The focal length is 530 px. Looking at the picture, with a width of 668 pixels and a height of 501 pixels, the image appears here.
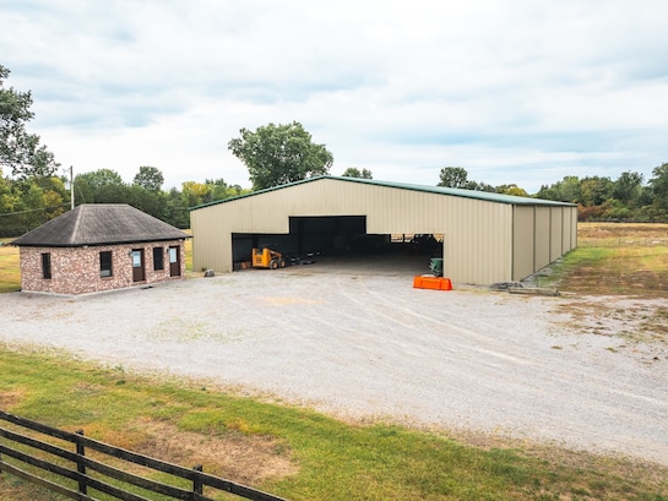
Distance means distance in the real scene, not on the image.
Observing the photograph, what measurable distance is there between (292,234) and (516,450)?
110 ft

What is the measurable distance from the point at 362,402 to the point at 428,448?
2.46 meters

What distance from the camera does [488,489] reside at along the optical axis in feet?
24.6

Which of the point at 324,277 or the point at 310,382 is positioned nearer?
the point at 310,382

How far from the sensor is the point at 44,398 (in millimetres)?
11291

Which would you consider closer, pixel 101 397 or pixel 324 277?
pixel 101 397

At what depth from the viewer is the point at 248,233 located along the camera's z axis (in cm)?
3695

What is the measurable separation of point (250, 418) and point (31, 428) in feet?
12.5

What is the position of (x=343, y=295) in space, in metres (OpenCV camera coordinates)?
(0.46, 2.12, 24.64)

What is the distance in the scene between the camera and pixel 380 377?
1265 centimetres

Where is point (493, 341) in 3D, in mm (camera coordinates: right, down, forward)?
(4837, 2753, 16001)

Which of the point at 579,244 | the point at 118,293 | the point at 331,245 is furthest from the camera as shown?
the point at 579,244

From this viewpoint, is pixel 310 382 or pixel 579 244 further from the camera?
pixel 579 244

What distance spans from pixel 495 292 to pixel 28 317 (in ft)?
66.5

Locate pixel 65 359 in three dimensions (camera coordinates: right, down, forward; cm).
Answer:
(-736, 299, 1442)

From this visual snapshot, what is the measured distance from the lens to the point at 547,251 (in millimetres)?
36739

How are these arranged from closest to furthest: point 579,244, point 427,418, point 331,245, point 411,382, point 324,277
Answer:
point 427,418, point 411,382, point 324,277, point 331,245, point 579,244

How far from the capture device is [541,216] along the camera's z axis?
34391 millimetres

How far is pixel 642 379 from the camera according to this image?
40.5 ft

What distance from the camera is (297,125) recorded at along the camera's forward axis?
7473cm

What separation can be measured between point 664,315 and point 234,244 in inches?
1022

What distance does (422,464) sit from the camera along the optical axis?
8.20 m

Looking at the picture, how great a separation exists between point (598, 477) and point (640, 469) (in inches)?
30.9
